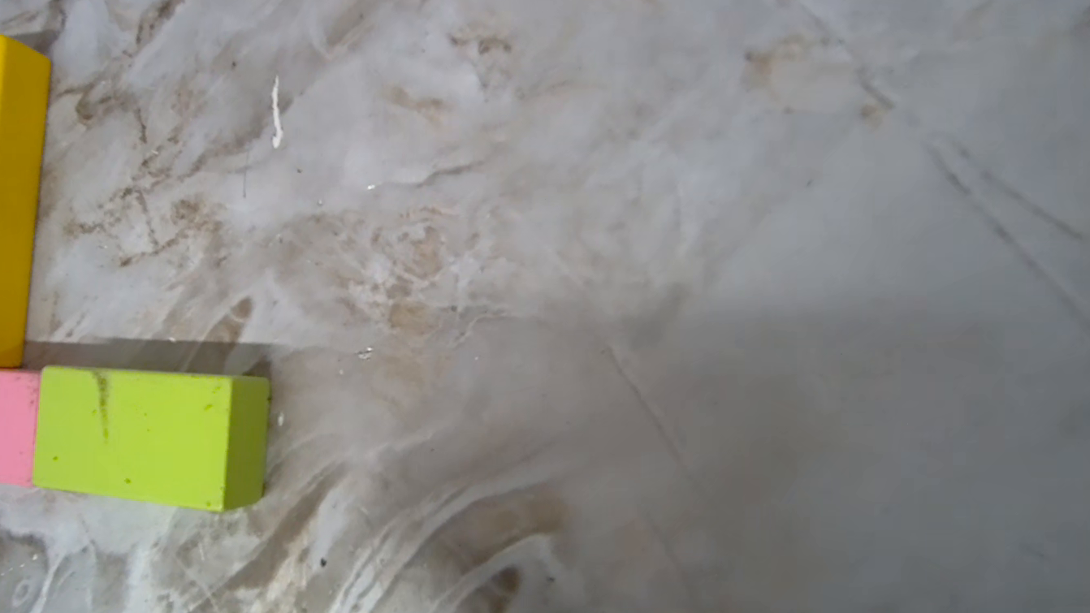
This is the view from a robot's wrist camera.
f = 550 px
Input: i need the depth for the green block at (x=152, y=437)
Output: About 13.3 centimetres
